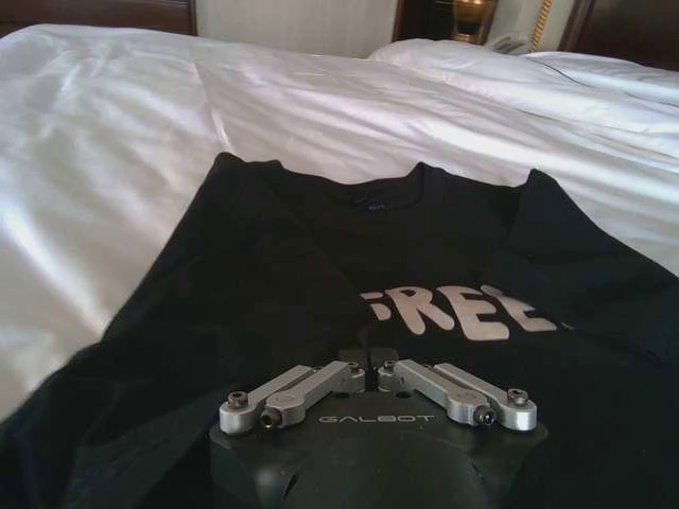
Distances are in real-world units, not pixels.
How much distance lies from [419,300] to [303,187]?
18.1 centimetres

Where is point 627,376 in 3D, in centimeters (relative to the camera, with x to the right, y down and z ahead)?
(16.0, 6.5, 23.2)

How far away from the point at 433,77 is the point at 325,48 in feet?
7.731

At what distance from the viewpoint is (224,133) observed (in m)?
0.524

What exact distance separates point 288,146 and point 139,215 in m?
0.229

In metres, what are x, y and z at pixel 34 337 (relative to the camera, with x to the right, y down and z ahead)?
(-0.160, 0.040, 0.217)

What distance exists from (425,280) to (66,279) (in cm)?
24.5

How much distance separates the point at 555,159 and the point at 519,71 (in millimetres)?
543

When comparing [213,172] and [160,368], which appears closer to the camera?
[160,368]

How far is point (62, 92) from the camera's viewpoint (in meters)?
0.628

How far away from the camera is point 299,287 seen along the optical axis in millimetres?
274

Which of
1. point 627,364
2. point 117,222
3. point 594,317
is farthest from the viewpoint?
point 117,222

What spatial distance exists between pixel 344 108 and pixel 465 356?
55.4cm

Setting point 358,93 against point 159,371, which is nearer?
point 159,371

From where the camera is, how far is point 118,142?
0.469m

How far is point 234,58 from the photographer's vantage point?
98.6 centimetres

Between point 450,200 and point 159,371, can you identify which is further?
point 450,200

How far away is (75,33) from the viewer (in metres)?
1.038

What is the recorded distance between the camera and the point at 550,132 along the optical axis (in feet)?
2.452

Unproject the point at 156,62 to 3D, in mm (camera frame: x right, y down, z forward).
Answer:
(-371, -398, 831)

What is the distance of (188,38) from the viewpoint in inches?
47.38

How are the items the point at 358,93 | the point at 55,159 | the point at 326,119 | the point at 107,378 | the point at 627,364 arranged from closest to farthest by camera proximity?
the point at 107,378 → the point at 627,364 → the point at 55,159 → the point at 326,119 → the point at 358,93

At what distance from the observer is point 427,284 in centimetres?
31.3
